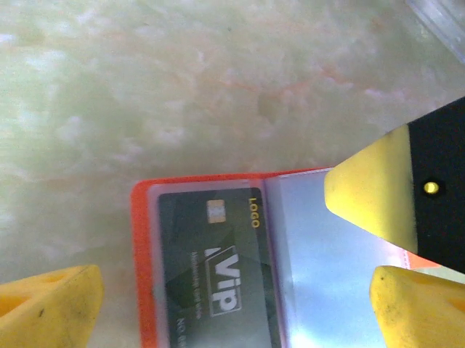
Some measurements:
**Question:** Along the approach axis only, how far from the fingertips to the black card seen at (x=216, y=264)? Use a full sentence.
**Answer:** Along the gripper's pointing direction, the black card seen at (x=216, y=264) lies ahead of the fingertips by 0.028 meters.

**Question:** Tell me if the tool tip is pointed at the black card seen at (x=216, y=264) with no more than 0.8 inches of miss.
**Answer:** no

